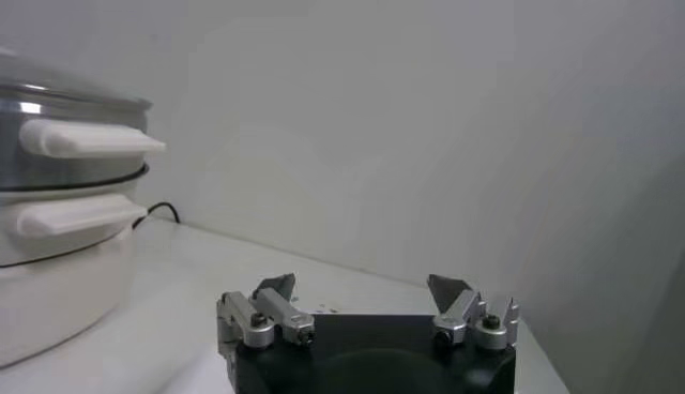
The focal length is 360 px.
Input: The spot at (74, 38) and the spot at (402, 87): distance in metres?
Output: Around 0.625 meters.
Input: The spot at (474, 43) and the spot at (366, 145): distance in metres?
Output: Around 0.221 meters.
Input: The spot at (512, 65) and the spot at (615, 352): distance in metres?
Output: Around 0.489 meters.
Input: Is the spot at (474, 43) nearer to the camera than the spot at (74, 38), or the other way round?
Output: That's the spot at (474, 43).
Input: Which is more close to camera, the spot at (512, 65) or the spot at (30, 82)?
Output: The spot at (30, 82) is the nearer one.
Input: Along the viewing direction, how far away is the spot at (402, 87) in metres?
Output: That's 0.556 meters.
